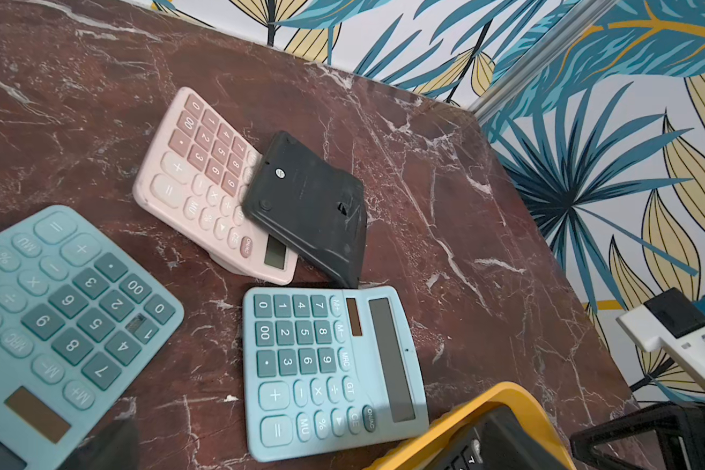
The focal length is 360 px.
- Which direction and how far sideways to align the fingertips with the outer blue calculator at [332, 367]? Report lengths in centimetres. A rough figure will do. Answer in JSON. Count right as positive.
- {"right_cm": 2}
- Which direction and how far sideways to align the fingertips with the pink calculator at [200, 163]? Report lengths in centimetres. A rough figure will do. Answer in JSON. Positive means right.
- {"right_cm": -9}
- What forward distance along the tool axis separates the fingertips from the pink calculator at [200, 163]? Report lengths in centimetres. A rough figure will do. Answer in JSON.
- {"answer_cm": 21}
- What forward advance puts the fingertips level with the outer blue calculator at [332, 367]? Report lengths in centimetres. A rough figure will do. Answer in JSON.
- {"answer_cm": 15}
